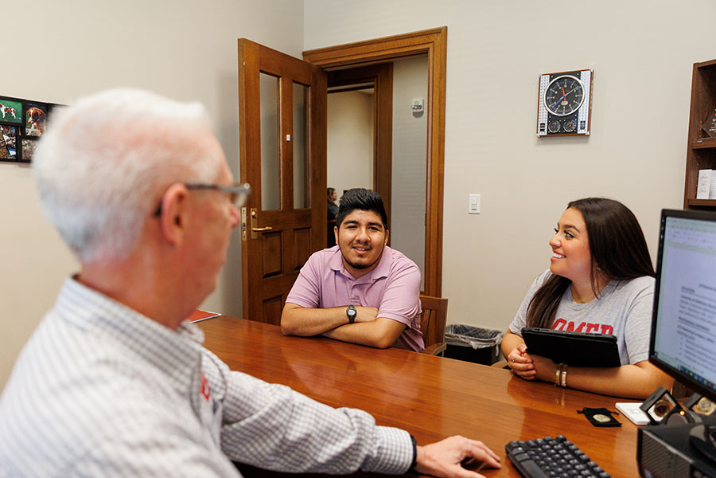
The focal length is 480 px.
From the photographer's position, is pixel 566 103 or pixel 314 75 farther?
pixel 314 75

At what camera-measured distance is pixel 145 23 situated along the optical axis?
2.84 meters

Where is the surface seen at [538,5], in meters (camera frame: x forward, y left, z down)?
(3.01, -1.12, -1.45)

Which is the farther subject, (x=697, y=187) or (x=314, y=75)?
(x=314, y=75)

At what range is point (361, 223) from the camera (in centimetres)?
207

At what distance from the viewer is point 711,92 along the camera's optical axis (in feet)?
7.97

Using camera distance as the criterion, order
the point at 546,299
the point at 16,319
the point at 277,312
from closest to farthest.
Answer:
1. the point at 546,299
2. the point at 16,319
3. the point at 277,312

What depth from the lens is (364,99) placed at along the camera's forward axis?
297 inches

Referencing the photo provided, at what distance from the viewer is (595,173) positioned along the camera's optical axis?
2.94 meters

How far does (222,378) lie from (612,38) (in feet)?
9.68

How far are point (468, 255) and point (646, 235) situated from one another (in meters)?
1.07

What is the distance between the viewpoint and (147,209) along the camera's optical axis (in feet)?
1.88

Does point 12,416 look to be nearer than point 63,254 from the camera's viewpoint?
Yes

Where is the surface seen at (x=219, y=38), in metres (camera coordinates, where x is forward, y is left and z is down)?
(3.30, 0.95, -1.36)

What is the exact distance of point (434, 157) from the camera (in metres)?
3.42

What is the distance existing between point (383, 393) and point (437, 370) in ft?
0.82

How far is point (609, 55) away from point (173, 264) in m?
3.00

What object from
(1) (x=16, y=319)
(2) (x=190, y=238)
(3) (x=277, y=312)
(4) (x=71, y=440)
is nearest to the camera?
(4) (x=71, y=440)

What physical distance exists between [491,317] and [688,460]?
8.52 feet

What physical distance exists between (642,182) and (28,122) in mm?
3267

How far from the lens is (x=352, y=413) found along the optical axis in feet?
3.26

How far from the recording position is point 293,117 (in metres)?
3.71

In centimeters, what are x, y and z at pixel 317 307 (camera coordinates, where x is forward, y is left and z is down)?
(212, 18, 30)
